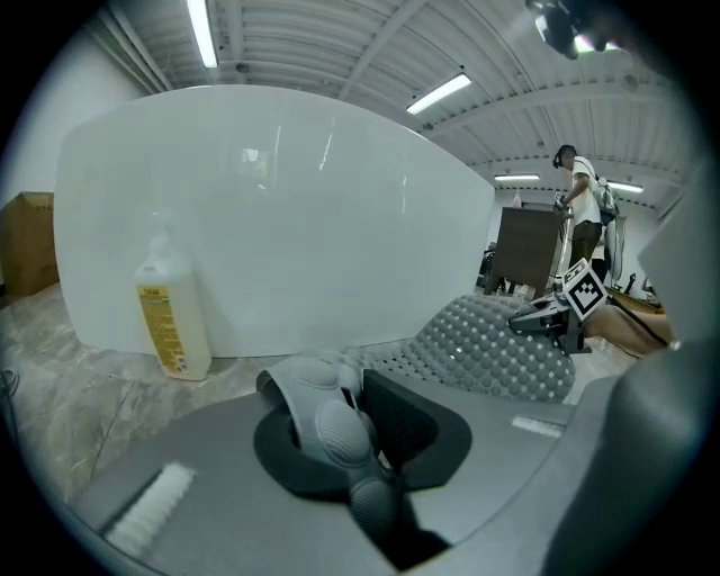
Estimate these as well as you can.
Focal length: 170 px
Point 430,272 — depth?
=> Point 430,272 sits about 0.480 m away.
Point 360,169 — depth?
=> Point 360,169 sits about 0.307 m away.
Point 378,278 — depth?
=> Point 378,278 sits about 0.413 m away.
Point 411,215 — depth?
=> Point 411,215 sits about 0.391 m away.
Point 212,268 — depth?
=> Point 212,268 sits about 0.253 m away.
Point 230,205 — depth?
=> Point 230,205 sits about 0.235 m away.
